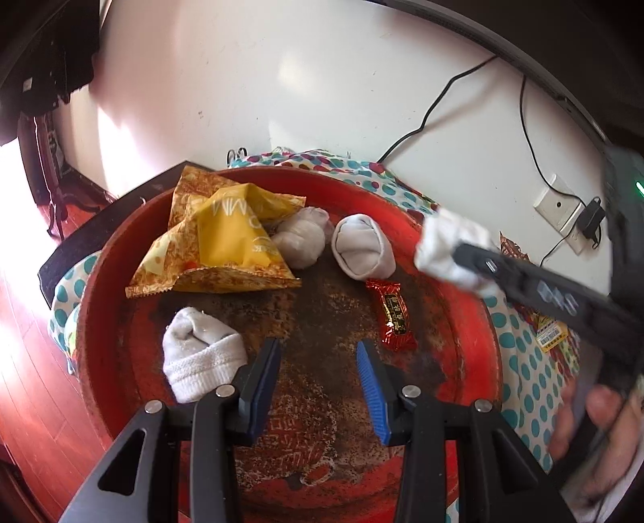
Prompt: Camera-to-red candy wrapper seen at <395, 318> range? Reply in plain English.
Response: The estimated depth of the red candy wrapper seen at <395, 318> from the camera is 18.4 centimeters.

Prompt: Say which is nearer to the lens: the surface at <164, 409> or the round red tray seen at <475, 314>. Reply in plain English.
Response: In the depth comparison of the surface at <164, 409> and the round red tray seen at <475, 314>, the closer one is the surface at <164, 409>.

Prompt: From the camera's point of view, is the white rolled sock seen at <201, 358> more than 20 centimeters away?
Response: no

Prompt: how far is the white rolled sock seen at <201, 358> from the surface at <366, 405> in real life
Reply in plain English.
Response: The segment joining the surface at <366, 405> and the white rolled sock seen at <201, 358> has a length of 11.1 centimeters.

